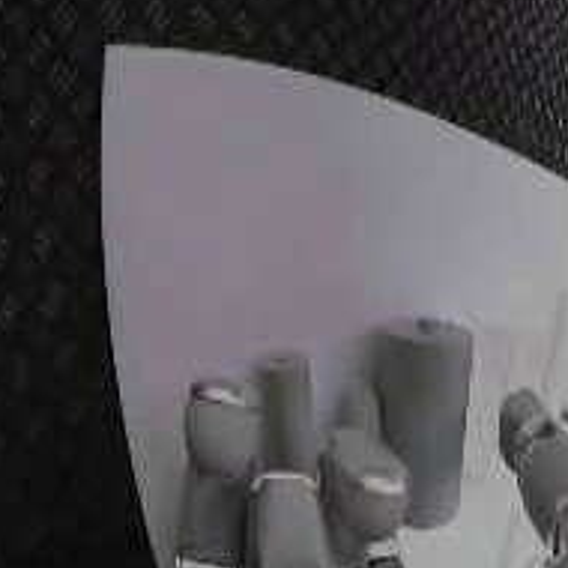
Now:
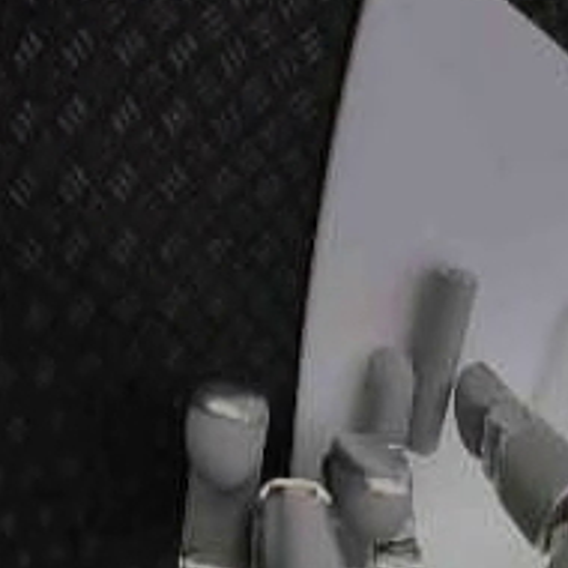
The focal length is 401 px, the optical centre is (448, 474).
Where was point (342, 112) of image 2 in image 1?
[106, 259]
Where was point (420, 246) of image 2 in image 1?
[224, 352]
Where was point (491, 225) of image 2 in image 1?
[299, 297]
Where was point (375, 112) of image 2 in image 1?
[139, 243]
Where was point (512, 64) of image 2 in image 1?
[282, 122]
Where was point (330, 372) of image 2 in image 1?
[170, 506]
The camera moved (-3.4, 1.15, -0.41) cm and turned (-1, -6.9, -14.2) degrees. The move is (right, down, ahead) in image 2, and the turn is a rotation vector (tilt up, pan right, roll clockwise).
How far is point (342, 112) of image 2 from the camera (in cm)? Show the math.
Match in image 1: (106, 259)
Lens distortion: too large to triangulate
Depth by eye ≈ 8.1 cm
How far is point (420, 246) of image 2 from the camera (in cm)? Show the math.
Match in image 1: (224, 352)
Lens distortion: too large to triangulate
Depth by eye ≈ 11.3 cm
